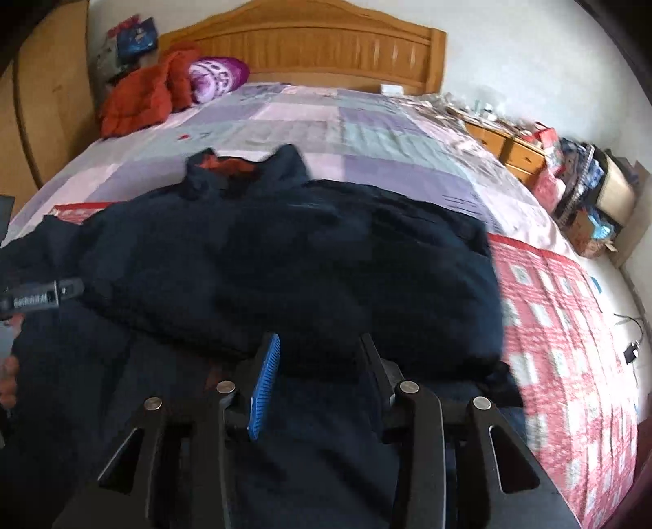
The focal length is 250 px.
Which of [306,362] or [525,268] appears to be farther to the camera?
[525,268]

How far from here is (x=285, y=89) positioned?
3.685 ft

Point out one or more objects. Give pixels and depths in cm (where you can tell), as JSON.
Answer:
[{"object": "purple pillow", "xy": [218, 77], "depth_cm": 89.9}, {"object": "patchwork cover", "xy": [366, 134], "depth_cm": 60.3}, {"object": "orange-lined collar", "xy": [228, 165], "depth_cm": 36.2}, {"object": "large dark navy jacket", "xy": [285, 252], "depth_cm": 20.8}, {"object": "wooden headboard", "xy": [326, 44]}, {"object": "cluttered dresser", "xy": [521, 150]}]

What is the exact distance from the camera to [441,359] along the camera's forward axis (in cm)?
14.8

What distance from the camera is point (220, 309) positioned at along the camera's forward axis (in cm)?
18.3

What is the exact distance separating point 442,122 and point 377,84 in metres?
0.601

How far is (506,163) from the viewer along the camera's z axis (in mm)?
1201

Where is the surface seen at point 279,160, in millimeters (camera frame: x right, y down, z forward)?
(-53, -158, 319)

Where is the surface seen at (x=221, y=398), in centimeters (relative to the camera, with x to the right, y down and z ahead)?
(-3.0, 3.9, 6.8)

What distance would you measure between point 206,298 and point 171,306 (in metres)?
0.032

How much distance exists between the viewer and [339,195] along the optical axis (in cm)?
27.8

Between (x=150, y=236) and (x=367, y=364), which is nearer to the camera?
(x=367, y=364)

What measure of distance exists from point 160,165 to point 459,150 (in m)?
0.857

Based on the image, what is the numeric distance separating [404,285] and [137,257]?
0.254 metres

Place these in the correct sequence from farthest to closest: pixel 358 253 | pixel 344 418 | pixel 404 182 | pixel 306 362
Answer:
pixel 404 182 > pixel 358 253 > pixel 306 362 > pixel 344 418

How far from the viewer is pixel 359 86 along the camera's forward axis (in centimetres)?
122.1

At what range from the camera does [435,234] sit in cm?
21.4

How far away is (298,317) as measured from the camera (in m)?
0.174
